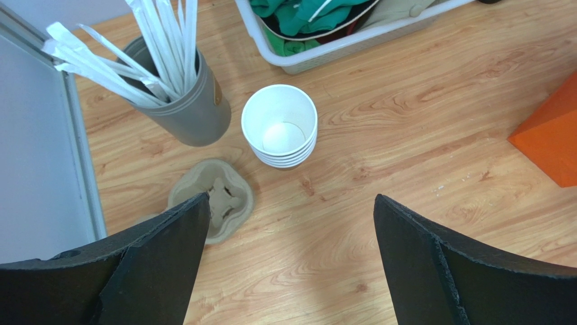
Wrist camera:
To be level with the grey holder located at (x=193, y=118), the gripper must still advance 21cm.
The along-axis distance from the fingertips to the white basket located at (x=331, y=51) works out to 30cm.
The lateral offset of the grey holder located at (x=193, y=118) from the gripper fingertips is 13cm left.
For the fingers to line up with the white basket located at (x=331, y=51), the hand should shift 5cm right.
